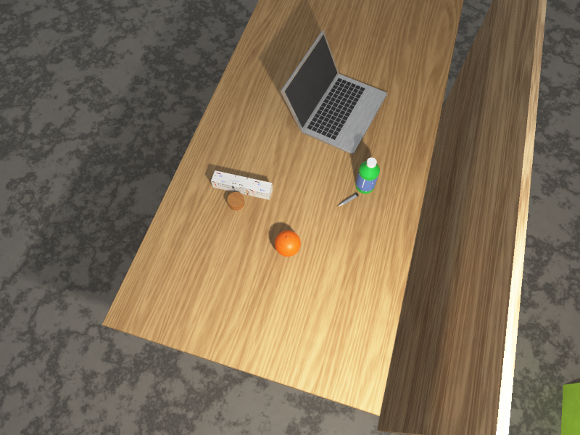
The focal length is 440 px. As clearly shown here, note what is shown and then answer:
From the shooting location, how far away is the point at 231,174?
145.7cm

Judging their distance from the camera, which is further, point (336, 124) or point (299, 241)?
point (336, 124)

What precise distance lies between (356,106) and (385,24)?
1.496 ft

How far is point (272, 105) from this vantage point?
1.634 metres

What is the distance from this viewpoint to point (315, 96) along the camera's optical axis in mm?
1587

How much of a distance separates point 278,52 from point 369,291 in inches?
39.95

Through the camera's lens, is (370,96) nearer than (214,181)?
No

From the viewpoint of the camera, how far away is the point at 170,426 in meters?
1.852

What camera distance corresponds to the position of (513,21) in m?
1.421

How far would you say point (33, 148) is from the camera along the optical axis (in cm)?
245.9

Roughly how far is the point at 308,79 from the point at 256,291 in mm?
752

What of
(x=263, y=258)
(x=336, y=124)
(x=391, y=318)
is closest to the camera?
(x=391, y=318)

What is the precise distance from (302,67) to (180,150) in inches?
45.86

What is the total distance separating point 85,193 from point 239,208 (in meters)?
1.285

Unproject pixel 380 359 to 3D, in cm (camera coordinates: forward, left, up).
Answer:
(124.6, -25.9, -40.5)

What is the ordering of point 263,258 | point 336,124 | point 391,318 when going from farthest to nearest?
point 336,124, point 263,258, point 391,318

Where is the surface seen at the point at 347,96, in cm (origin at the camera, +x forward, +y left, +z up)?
(163.1, -21.5, 44.9)

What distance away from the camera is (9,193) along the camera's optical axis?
233.7cm

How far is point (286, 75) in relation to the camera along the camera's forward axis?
169.5 cm

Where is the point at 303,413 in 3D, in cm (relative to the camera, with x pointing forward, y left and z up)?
(186.8, -5.7, -83.6)

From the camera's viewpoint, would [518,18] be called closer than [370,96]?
Yes

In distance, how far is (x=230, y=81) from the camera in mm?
1686

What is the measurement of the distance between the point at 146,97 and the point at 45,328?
4.542ft
